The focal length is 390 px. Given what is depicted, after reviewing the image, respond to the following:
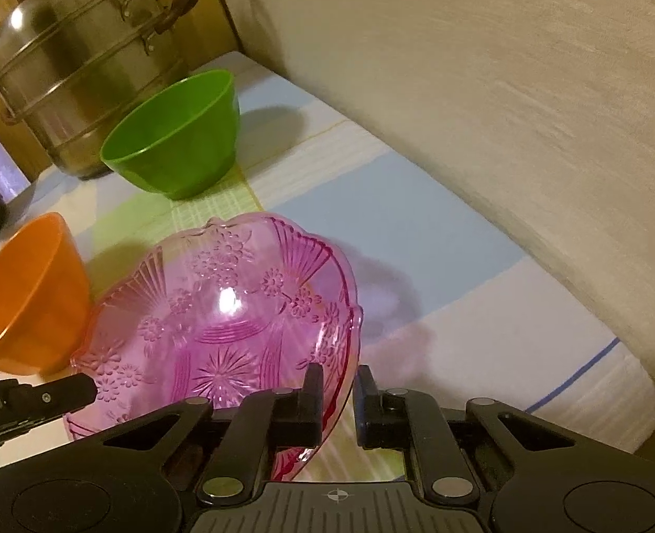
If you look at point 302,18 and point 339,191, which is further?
point 302,18

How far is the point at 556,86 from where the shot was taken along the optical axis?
0.134 metres

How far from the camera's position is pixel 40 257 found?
0.289 metres

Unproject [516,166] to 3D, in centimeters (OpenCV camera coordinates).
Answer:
(10.2, -5.5, 19.0)

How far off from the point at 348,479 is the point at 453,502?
12.7 cm

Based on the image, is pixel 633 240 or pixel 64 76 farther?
pixel 64 76

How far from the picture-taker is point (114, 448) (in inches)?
2.42

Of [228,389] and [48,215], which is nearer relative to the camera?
[228,389]

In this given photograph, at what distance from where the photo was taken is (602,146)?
0.126 metres

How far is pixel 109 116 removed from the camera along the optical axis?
0.406m

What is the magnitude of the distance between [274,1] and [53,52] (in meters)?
0.270

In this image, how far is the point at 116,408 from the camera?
0.591 ft

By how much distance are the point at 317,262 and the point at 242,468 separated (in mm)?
130

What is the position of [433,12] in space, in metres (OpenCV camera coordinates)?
(0.057, -0.140, 0.176)

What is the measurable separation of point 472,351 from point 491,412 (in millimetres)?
111

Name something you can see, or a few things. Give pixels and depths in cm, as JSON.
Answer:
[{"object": "steel steamer pot", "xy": [81, 60], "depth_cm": 34.4}]

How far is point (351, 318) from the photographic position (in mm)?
153

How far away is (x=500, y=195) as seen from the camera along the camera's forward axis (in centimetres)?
21.9
